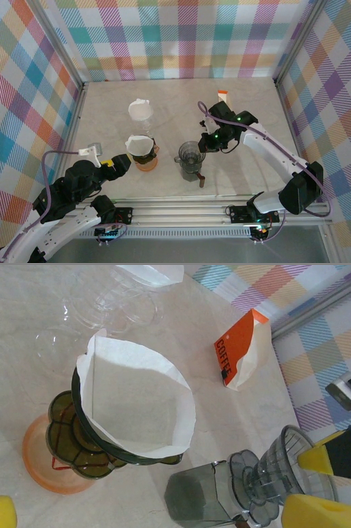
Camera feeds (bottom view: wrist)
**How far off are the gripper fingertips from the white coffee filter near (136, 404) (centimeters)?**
16.0

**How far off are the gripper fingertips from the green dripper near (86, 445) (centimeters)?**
17.1

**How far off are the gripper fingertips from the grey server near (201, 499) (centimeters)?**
28.2

